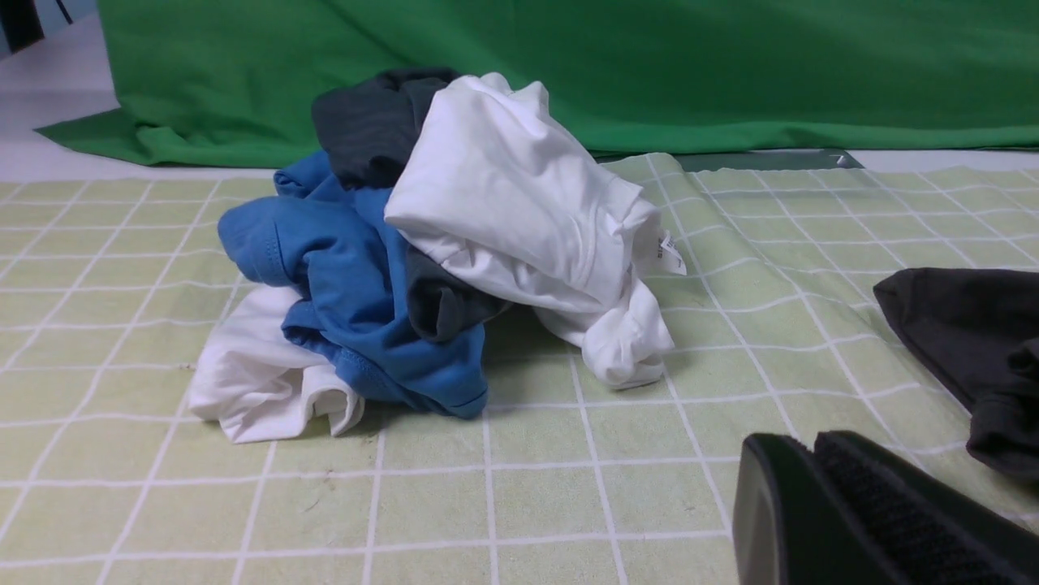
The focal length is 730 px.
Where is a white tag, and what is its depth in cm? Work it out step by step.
Pixel: (669, 257)
Edges: (658, 236), (677, 274)
Span in the image = sqrt((677 - 658)**2 + (274 - 236)**2) = 42 px
Physical span ~ 2.5 cm
Depth = focal length * physical span / span in the image = 730 * 2.5 / 42 = 43.5 cm
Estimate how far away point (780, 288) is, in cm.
44.8
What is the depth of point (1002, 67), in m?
0.635
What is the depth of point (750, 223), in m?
0.536
